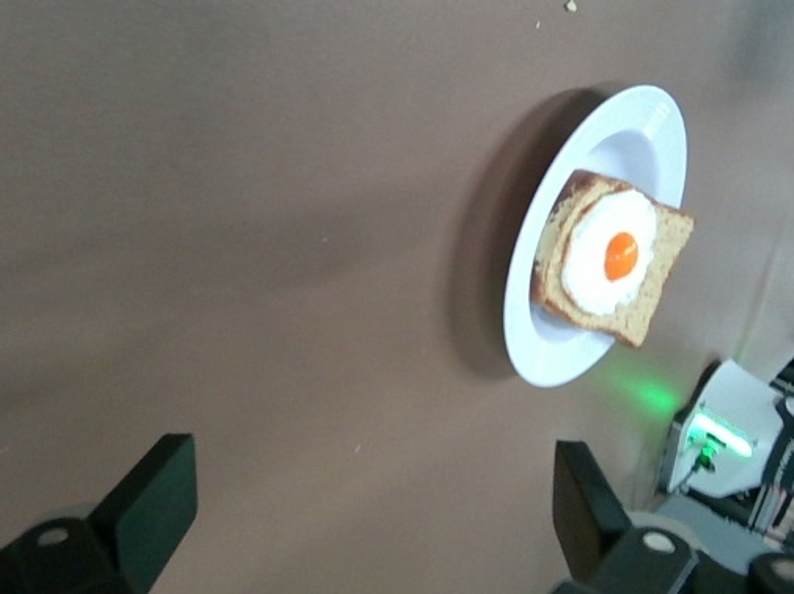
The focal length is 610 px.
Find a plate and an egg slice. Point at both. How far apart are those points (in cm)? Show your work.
Plate: at (656, 143), depth ≈ 43.4 cm
Egg slice: at (615, 260), depth ≈ 42.0 cm
Offset in the image plane ≈ 8.9 cm
Depth offset = 43.4 − 42.0 = 1.4 cm
Distance = √(offset in the image plane² + depth offset²) = √(8.9² + 1.4²) = 9.0 cm
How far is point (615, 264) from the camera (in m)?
0.42
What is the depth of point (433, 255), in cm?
35.2
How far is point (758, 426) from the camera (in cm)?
80.3
